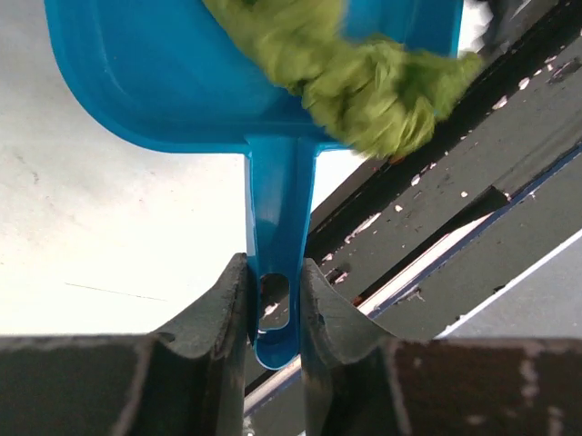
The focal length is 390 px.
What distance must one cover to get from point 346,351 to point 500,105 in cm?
19.5

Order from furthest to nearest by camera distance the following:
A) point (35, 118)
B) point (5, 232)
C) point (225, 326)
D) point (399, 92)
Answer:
point (5, 232), point (35, 118), point (399, 92), point (225, 326)

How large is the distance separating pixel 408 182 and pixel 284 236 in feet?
0.35

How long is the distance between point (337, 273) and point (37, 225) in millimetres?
157

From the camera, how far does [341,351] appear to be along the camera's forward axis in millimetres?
39

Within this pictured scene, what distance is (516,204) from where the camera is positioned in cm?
22.6

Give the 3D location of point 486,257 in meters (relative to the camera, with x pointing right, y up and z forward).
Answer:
(0.121, -0.025, 0.245)

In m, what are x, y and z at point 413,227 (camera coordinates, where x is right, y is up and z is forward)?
(0.069, -0.005, 0.223)

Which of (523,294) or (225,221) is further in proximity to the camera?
(523,294)

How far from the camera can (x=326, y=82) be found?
0.338 ft

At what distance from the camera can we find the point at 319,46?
0.10m

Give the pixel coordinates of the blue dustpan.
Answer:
[259, 82]

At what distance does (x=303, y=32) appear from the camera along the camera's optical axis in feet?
0.34

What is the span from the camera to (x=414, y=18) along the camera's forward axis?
134mm

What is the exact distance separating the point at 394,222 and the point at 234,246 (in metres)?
0.09

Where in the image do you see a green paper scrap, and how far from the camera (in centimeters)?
(359, 82), 10.2 centimeters

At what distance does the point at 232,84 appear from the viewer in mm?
121

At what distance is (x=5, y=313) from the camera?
197mm

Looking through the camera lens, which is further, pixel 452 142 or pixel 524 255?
pixel 524 255
